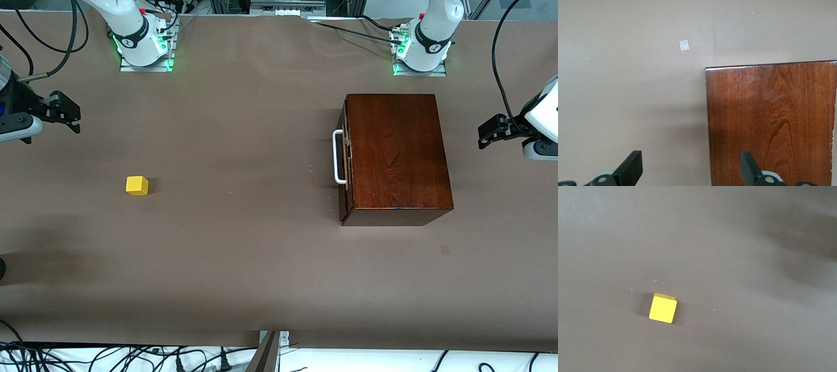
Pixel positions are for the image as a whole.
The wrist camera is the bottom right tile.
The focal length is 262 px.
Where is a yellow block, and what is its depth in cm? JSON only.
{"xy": [662, 308], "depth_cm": 54.6}
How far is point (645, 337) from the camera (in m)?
0.604
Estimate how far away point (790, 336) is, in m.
0.619
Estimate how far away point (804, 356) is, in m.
0.626
